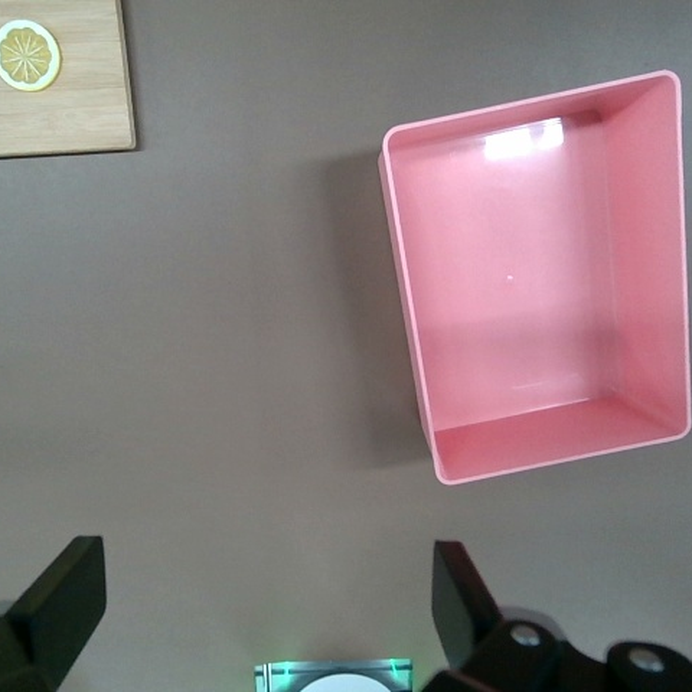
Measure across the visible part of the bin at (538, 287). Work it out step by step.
Physical span ≈ 24.2 cm
Opposite edges: (402, 303), (685, 256)
Span in the image = √((685 − 402)² + (303 − 256)²) = 287 px
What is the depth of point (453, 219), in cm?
55.3
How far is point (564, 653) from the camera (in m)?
0.102
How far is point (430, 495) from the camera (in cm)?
62.9
